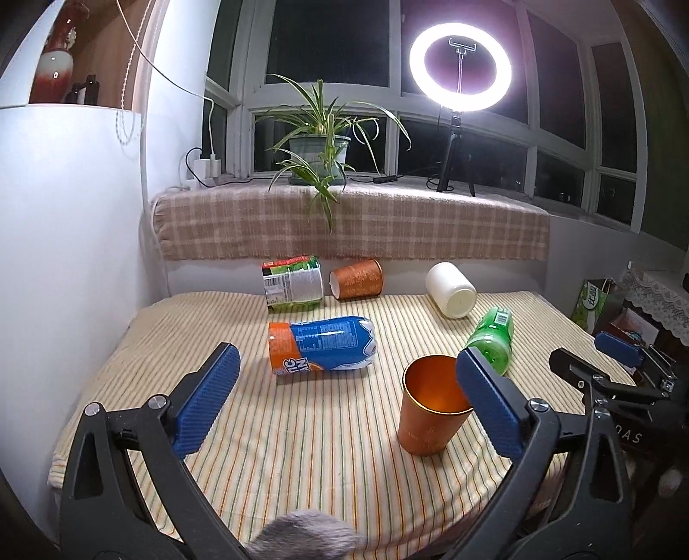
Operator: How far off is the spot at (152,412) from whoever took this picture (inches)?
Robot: ~2.2 inches.
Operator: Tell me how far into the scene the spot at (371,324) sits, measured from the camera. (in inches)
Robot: ~12.1 inches.
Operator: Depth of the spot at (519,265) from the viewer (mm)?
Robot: ~560 millimetres.
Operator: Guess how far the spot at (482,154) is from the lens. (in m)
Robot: ~1.198 metres.
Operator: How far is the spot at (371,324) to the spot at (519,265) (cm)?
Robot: ~48.3 centimetres.
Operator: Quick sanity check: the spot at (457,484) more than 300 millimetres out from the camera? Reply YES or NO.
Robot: NO.
